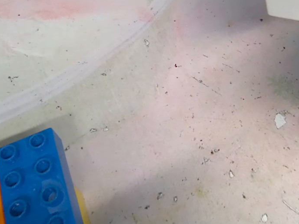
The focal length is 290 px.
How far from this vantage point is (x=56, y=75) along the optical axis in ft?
0.875

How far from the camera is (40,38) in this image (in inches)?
11.25

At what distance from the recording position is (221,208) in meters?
0.206

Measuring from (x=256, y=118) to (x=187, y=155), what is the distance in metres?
0.063

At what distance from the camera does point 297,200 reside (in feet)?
0.655

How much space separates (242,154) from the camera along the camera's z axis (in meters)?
0.219

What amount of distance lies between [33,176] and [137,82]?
101mm

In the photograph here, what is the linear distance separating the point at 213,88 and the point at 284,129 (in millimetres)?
67

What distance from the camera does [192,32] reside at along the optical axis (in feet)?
0.895

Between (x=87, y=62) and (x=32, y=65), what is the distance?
0.044 meters

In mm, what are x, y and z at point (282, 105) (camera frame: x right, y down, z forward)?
(113, -4, 231)

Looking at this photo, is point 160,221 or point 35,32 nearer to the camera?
point 160,221

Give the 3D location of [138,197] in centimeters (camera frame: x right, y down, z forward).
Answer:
(-0.5, 5.4, 21.7)

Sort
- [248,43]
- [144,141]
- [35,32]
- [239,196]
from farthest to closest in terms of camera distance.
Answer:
[35,32], [248,43], [144,141], [239,196]

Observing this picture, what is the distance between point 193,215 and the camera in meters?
0.207

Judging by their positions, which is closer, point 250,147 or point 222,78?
point 250,147

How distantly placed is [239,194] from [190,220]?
0.037m

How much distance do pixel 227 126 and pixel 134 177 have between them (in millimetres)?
78

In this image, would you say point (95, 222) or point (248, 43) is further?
point (248, 43)

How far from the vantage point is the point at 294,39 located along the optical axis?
25.8 centimetres

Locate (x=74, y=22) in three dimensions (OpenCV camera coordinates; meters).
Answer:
(-0.067, -0.080, 0.291)

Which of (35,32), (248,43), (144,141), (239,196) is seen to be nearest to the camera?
(239,196)

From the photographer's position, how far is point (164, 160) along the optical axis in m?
0.225
